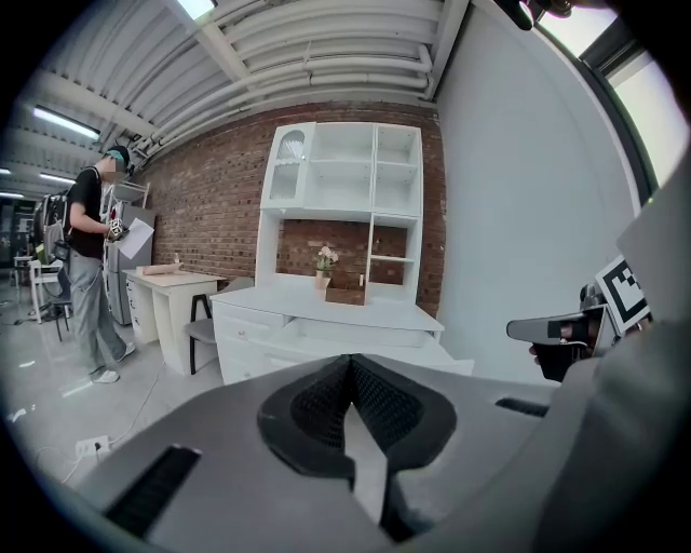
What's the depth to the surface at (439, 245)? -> approximately 1159 mm
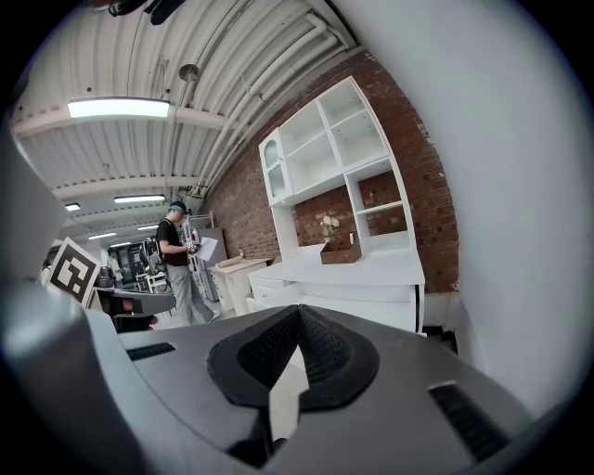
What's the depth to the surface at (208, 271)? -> approximately 2410 mm
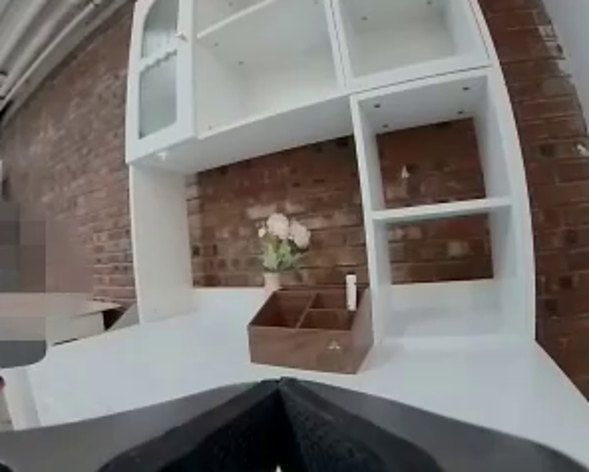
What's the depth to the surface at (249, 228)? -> approximately 1042 mm
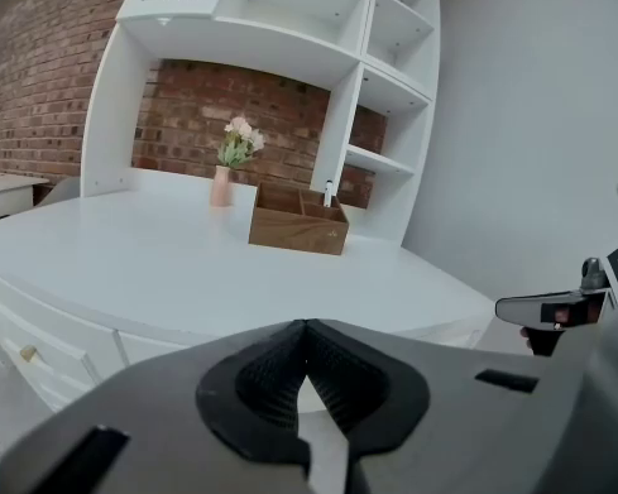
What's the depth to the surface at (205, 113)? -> approximately 562 mm
